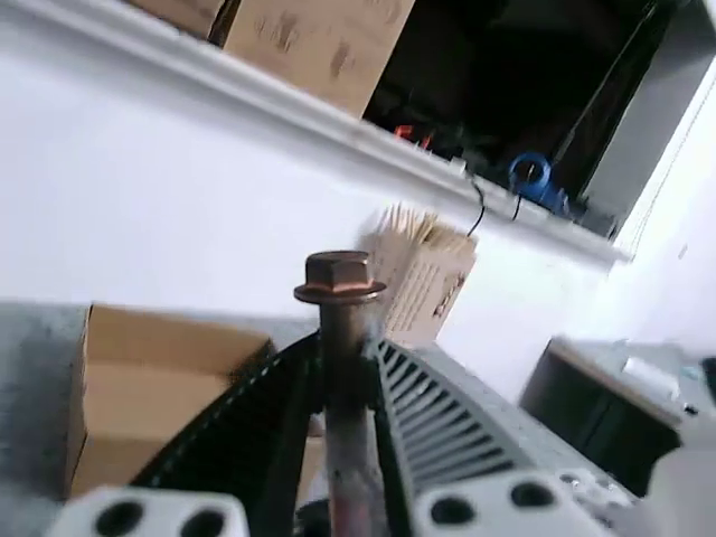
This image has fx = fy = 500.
Query: What is the distance between the camera and the copper-coloured hex-head bolt at (340,323)? Reply in plain English.
Result: From the look of it, the copper-coloured hex-head bolt at (340,323) is 11.6 centimetres from the camera.
Query: Can you measure pixel (650,188) to pixel (634,235)? Reply in plain English.
Result: The segment joining pixel (650,188) and pixel (634,235) has a length of 12.0 centimetres.
Query: please estimate depth for pixel (452,424)
Reply in plain English.
Result: The distance between the lens and pixel (452,424) is 9.0 centimetres.
Query: Give the 3D distance separating pixel (452,424) and the copper-coloured hex-head bolt at (340,323). Reply in plain English.
Result: Between pixel (452,424) and the copper-coloured hex-head bolt at (340,323), the distance is 3.7 centimetres.
Query: Looking at this photo, what's the depth of pixel (650,188)? Reply in plain English.
Result: The distance from the camera to pixel (650,188) is 114.6 centimetres.
